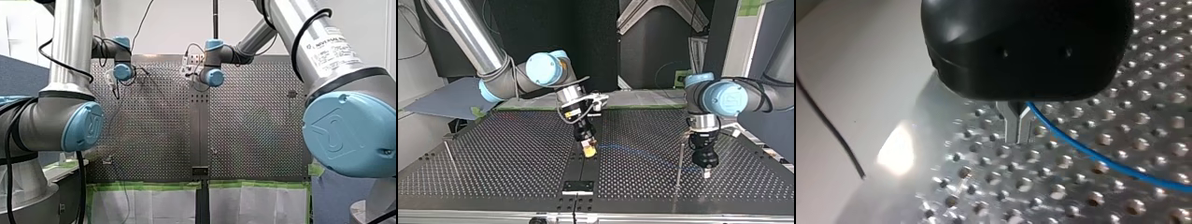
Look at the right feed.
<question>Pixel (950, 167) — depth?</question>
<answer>190 millimeters or so.</answer>
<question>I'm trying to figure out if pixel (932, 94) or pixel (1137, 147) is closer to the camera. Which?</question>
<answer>Pixel (1137, 147) sits closer.</answer>
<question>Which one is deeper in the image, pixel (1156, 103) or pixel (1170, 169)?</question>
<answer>Pixel (1156, 103) is more distant.</answer>
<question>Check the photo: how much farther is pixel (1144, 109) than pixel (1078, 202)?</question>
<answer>By about 28 millimeters.</answer>
